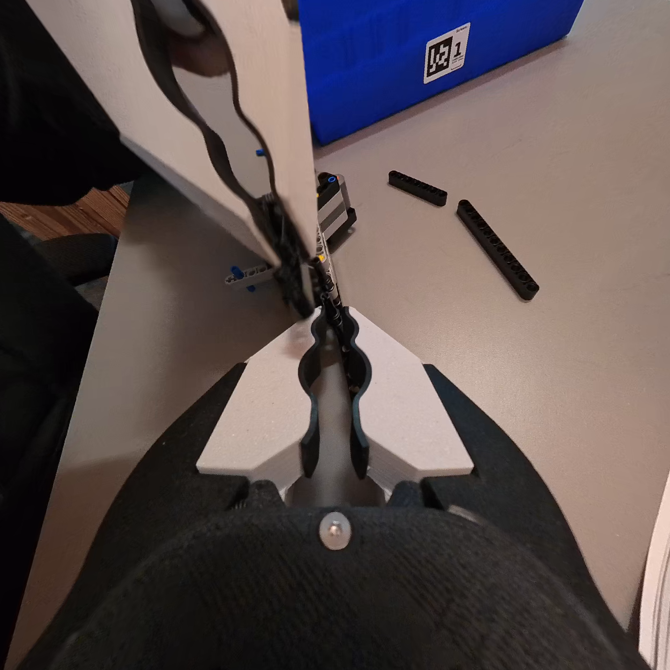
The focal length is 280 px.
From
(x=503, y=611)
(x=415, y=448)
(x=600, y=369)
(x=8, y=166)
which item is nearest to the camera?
(x=503, y=611)

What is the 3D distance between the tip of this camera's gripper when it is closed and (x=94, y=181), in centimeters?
32.2

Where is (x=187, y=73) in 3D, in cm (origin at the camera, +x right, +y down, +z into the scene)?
(-24.0, -42.5, 45.8)

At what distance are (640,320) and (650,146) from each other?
14.5 cm

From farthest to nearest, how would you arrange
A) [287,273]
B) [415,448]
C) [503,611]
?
[287,273]
[415,448]
[503,611]

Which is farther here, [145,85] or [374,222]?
[374,222]

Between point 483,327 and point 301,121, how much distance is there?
0.454ft

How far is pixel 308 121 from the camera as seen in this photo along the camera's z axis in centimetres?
9.1

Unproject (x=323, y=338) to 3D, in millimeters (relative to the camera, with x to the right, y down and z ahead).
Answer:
(-5, 2, 123)

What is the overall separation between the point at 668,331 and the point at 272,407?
0.198 m

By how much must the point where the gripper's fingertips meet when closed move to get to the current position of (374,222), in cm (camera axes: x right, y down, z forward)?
(3.1, -7.4, 6.8)

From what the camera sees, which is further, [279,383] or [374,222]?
[374,222]

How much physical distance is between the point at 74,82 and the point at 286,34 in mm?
63

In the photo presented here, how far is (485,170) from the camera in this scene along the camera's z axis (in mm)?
220

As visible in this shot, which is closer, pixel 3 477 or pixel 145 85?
pixel 145 85

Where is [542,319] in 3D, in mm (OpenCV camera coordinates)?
(118, -9, 159)

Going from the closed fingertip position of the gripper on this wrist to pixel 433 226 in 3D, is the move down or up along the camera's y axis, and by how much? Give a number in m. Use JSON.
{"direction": "up", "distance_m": 0.065}

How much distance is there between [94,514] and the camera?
0.164 m

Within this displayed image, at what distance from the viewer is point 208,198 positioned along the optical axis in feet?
0.316

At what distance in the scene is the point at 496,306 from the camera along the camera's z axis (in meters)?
0.169

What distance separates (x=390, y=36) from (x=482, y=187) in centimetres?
14.4

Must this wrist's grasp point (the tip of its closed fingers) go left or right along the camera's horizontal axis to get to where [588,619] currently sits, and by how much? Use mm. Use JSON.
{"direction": "right", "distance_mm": 39}

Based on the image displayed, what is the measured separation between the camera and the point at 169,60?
9.1 centimetres

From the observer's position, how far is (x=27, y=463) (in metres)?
0.186

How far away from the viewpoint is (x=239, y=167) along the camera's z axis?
0.298 metres

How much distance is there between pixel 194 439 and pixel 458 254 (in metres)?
0.188

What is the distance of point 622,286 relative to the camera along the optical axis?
0.157 m
